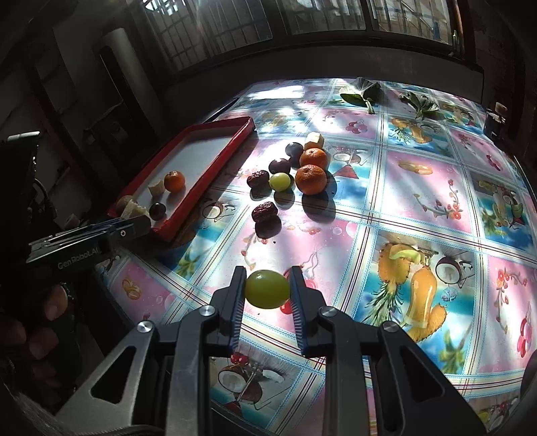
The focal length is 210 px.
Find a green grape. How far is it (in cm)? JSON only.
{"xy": [267, 289], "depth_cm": 10.6}
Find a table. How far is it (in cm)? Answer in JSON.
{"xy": [419, 201], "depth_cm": 19.2}
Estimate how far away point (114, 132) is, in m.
1.250
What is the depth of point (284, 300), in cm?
10.7
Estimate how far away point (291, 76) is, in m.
1.165
